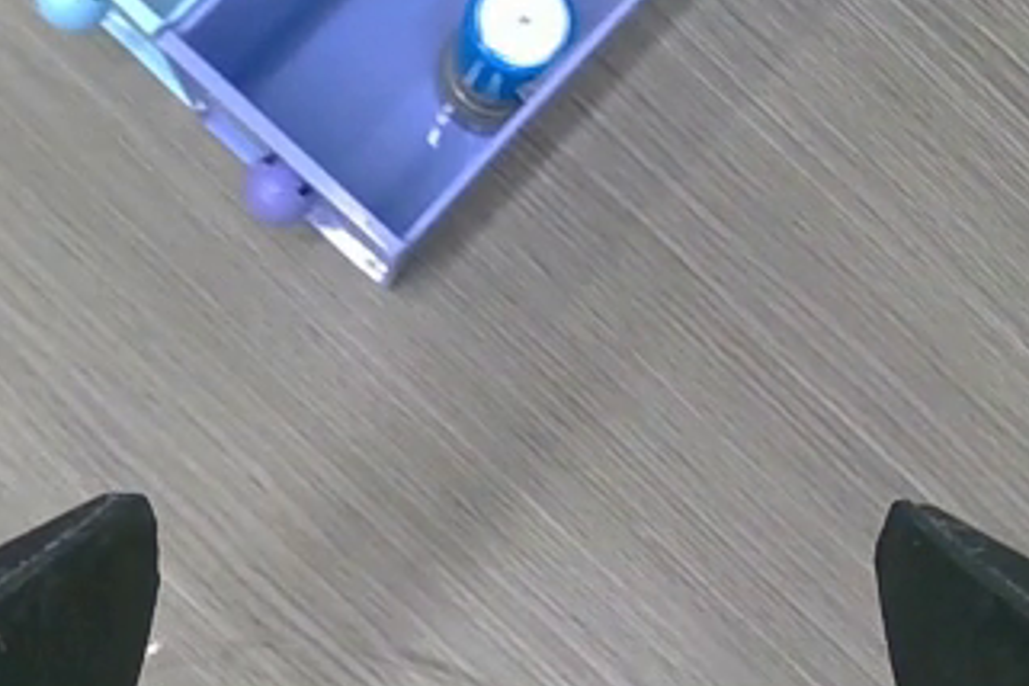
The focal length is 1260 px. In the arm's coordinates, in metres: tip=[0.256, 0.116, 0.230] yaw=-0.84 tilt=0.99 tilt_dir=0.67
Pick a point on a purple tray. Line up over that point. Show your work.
Purple tray: at (344, 14)
Going straight down, the gripper lands at: (451, 519)
Gap right in the picture ≈ -0.034 m
Gap up in the picture ≈ 0.147 m
Picture right, in the arm's axes = (cos(yaw), sin(yaw)) = (cos(-0.84), sin(-0.84)) = (0.667, -0.745)
Picture up, in the arm's axes = (-sin(yaw), cos(yaw)) = (0.745, 0.667)
Move = gap right · picture right + gap up · picture up = -0.034 · (0.667, -0.745) + 0.147 · (0.745, 0.667) = (0.087, 0.123) m
Goal = tip + move = (0.256, 0.116) + (0.087, 0.123) = (0.343, 0.239) m
Distance to move = √(0.087² + 0.123²) = 0.151 m
Already lined up (within 0.02 m)? 0.151 ≥ 0.02, so no
